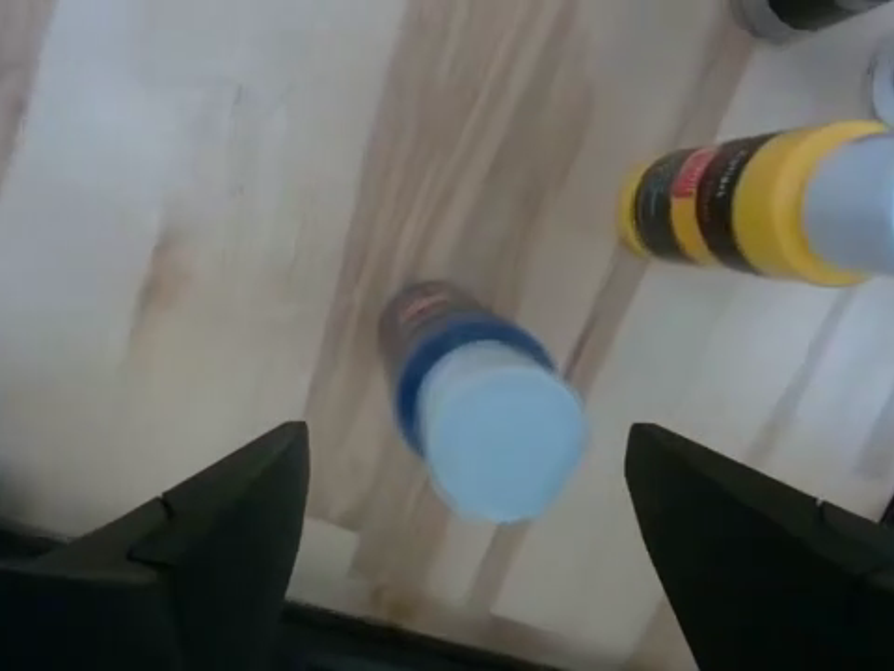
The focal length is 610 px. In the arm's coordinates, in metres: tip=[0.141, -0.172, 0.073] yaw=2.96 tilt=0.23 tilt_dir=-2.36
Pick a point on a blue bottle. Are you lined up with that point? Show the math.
Blue bottle: at (483, 410)
Spot straight below the gripper: (484, 447)
Gap right in the picture ≈ -0.003 m
Gap up in the picture ≈ 0.011 m
Picture right, in the arm's axes = (cos(yaw), sin(yaw)) = (cos(2.96), sin(2.96)) = (-0.984, 0.181)
Picture up, in the arm's axes = (-sin(yaw), cos(yaw)) = (-0.181, -0.984)
Move = gap right × picture right + gap up × picture up = -0.003 × (-0.984, 0.181) + 0.011 × (-0.181, -0.984) = (0.001, -0.011) m
New position = tip + move = (0.141, -0.172) + (0.001, -0.011) = (0.142, -0.183) m
Length of the move = √(0.001² + (-0.011)²) = 0.011 m
Lined up (within 0.02 m)? 0.011 < 0.02, so yes
